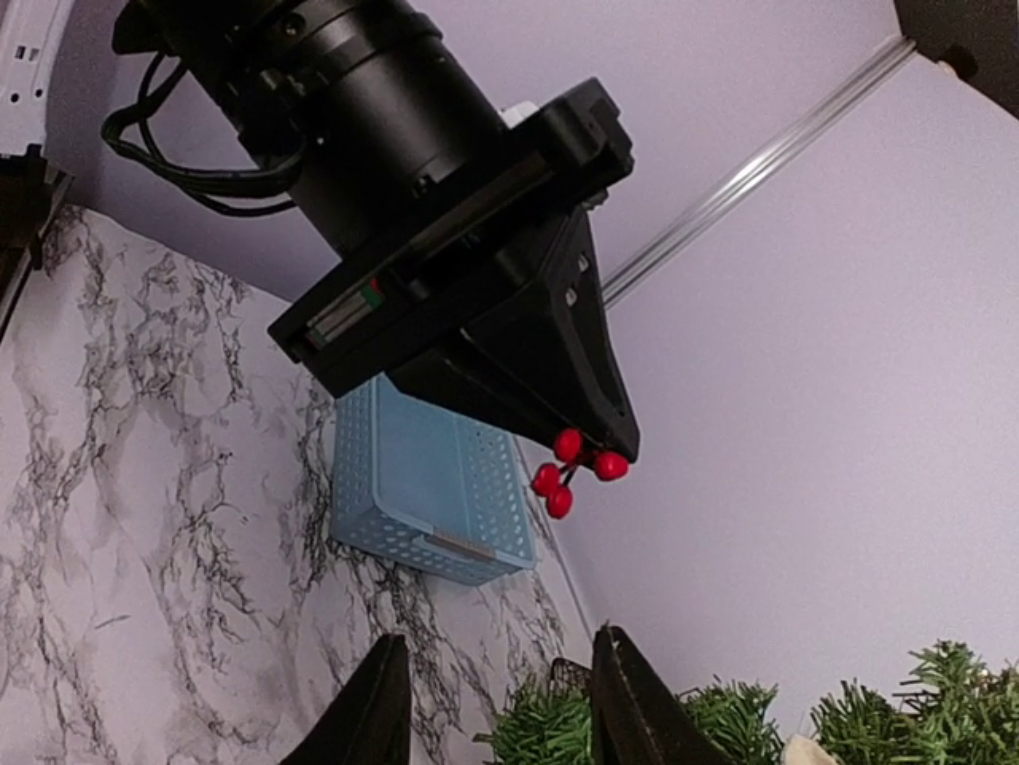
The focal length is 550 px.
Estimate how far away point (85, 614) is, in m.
0.265
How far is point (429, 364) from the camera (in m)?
0.132
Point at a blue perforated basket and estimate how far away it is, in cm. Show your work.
Position in the image: (427, 486)
Opposite edges: (333, 449), (529, 521)
Apparent size = √((529 − 333)² + (521 − 449)²) = 209 px
True size ≈ 22.5 cm
Distance from the camera = focal length × true size ÷ apparent size = 550 × 22.5 ÷ 209 = 59.2 cm
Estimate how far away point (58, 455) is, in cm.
31.2
